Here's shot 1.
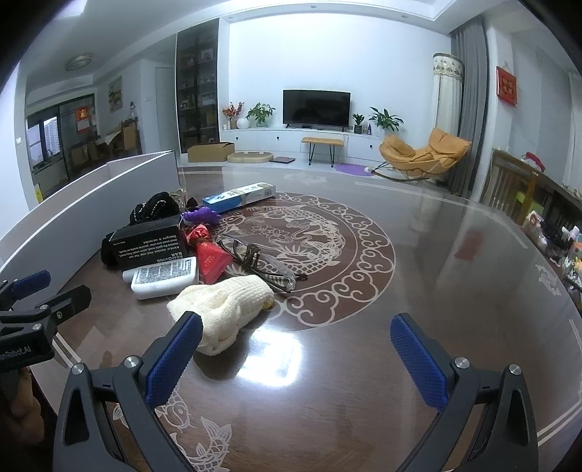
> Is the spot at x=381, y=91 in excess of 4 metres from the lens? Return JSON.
{"result": false}
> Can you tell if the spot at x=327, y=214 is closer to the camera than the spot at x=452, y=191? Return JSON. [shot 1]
{"result": true}
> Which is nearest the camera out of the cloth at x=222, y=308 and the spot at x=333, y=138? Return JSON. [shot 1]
{"result": "cloth at x=222, y=308"}
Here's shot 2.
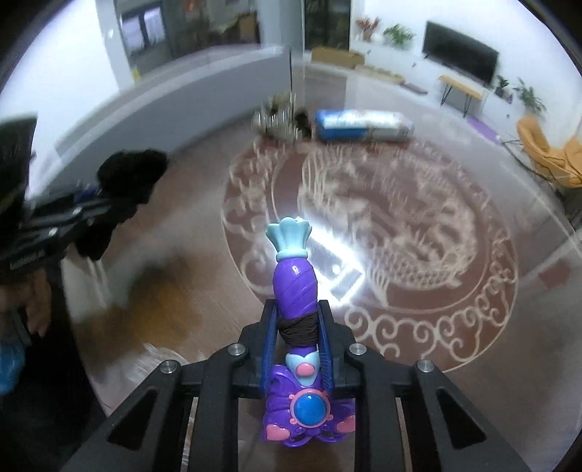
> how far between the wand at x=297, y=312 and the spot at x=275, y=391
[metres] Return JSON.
{"result_m": 0.04}
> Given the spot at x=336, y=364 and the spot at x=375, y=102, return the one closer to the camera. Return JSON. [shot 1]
{"result": "spot at x=336, y=364"}
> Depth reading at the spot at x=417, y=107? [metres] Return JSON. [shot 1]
{"result_m": 2.14}
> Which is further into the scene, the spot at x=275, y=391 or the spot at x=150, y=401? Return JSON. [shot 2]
{"result": "spot at x=275, y=391"}
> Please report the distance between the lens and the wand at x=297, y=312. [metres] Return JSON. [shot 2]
{"result_m": 0.10}
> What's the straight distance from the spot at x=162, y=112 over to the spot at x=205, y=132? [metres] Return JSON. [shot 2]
{"result_m": 0.08}
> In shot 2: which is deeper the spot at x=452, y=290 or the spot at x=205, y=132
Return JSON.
{"result": "spot at x=205, y=132"}
